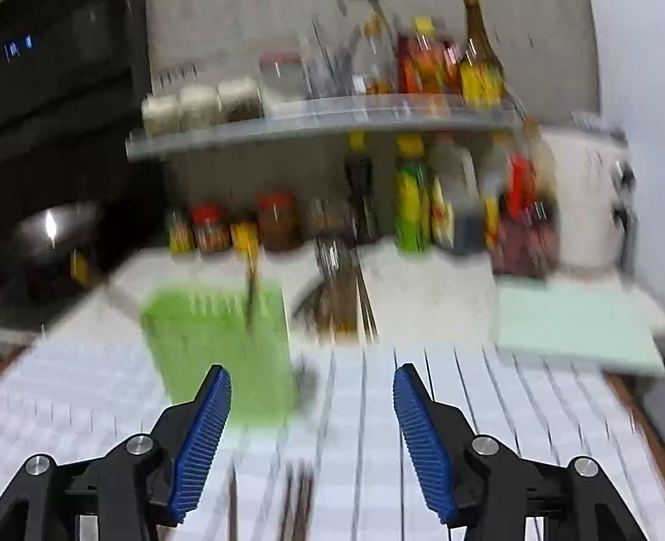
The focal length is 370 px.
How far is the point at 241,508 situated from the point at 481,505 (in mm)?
281

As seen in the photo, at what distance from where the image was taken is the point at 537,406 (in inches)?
13.44

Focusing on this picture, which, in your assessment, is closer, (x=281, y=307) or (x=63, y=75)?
(x=281, y=307)

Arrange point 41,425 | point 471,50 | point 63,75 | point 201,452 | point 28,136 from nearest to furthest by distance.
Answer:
point 201,452 → point 41,425 → point 471,50 → point 63,75 → point 28,136

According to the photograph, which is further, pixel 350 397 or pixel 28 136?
pixel 28 136

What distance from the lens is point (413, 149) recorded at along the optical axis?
2.239 feet

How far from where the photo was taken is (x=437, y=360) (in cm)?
44.1

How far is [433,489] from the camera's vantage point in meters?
0.07

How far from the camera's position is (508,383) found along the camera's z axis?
0.38 meters

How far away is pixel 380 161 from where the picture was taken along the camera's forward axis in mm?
739

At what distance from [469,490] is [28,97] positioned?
1175 millimetres

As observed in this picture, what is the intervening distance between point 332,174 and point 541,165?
43.5cm

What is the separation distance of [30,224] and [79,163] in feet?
0.77

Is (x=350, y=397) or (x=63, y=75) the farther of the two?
(x=63, y=75)

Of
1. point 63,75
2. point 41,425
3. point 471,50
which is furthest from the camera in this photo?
point 63,75

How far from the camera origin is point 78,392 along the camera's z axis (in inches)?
15.37

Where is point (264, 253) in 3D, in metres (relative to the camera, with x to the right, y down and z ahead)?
(-0.153, -0.039, 0.814)

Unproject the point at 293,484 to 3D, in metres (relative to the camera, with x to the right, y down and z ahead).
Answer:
(-0.032, 0.192, 0.286)

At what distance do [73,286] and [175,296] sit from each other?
54.0 centimetres

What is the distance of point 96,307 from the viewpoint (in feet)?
2.05

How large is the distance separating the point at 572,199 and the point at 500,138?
0.19 meters

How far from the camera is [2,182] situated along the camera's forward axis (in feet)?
2.56

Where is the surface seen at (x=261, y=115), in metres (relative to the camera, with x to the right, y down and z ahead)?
(-0.135, -0.305, 0.664)
